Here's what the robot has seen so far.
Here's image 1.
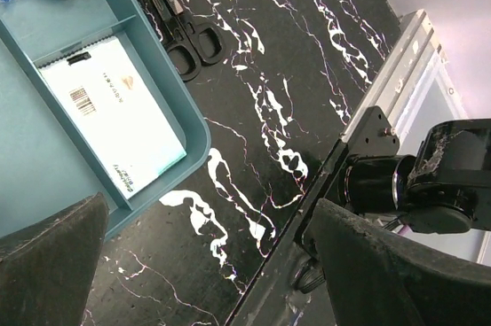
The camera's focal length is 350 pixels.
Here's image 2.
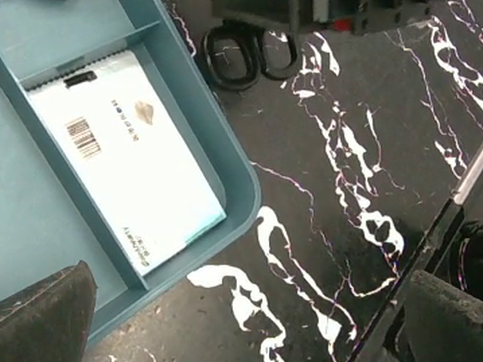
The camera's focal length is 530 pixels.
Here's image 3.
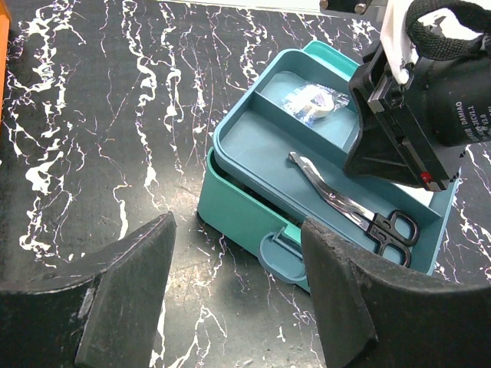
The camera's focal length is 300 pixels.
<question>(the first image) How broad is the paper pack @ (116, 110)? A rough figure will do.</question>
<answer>~57 mm.</answer>
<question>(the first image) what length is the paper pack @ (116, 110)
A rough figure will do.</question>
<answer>~98 mm.</answer>
